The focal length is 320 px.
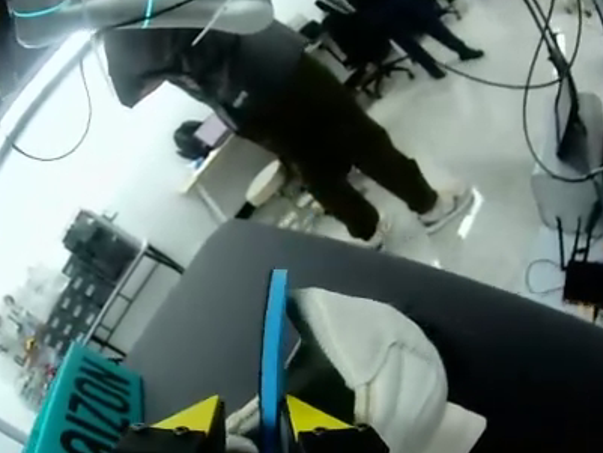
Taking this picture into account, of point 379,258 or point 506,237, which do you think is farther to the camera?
point 506,237

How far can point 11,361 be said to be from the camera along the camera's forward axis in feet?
6.738

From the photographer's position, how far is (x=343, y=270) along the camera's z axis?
0.319 meters

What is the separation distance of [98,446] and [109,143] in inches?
112.55

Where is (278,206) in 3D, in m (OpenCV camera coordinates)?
(-0.180, -0.159, 2.569)

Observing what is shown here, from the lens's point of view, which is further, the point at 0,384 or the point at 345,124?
the point at 0,384

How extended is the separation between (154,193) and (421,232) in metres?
2.316

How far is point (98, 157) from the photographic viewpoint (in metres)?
2.430

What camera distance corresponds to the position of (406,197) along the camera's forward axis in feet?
4.132

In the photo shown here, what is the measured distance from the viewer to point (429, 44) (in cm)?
279.2

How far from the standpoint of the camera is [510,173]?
1.151m

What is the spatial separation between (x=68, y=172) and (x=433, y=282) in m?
3.076

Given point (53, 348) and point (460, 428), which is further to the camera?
point (53, 348)

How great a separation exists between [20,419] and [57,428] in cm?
345.0

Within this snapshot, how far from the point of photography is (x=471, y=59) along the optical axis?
201.2cm

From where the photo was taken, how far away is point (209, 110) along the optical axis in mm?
2910

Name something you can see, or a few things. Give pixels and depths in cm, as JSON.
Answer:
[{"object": "shoe", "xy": [381, 376], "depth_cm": 10.6}, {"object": "thin blue insole", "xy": [275, 337], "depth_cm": 11.2}]

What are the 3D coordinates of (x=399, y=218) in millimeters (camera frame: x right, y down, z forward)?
(485, -48, 1528)
